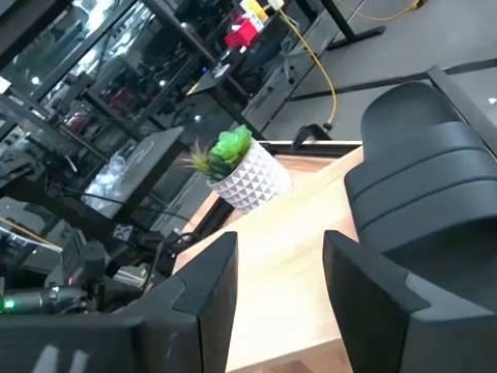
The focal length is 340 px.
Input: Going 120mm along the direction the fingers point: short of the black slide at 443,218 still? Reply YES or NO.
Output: NO
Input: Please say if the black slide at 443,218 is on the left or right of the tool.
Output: Right
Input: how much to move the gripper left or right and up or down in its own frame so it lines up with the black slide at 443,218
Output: Right: 90mm; down: 22mm
